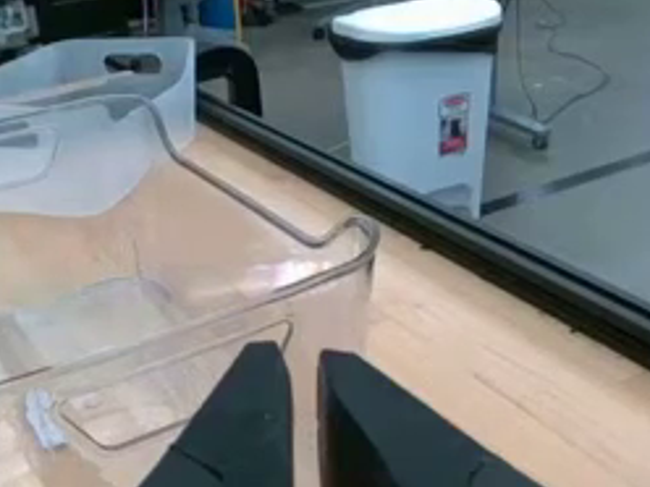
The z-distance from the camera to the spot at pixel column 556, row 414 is 0.36 metres.
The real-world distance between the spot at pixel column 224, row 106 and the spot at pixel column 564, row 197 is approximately 1.98 metres.
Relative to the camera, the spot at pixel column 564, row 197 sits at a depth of 2.57 metres.
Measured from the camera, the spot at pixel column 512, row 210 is 2.50 metres away.
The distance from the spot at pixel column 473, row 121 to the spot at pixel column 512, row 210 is 0.32 metres.
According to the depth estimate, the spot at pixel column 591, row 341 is 0.41 metres from the camera.
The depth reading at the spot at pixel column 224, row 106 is 0.74 metres.
